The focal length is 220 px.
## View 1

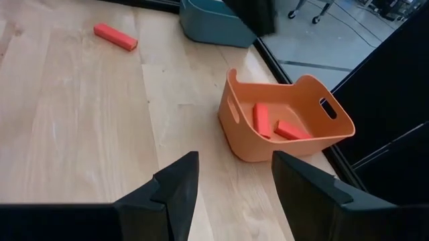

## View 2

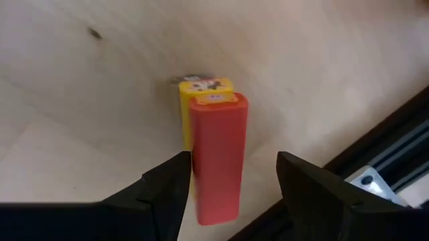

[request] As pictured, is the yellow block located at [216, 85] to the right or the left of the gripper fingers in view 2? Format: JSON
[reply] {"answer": "left"}
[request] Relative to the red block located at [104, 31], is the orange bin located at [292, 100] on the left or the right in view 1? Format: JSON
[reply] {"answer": "right"}
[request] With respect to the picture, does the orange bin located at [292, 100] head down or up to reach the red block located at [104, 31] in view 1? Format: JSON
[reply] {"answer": "up"}
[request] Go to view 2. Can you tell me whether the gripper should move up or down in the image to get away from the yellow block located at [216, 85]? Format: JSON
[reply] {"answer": "down"}
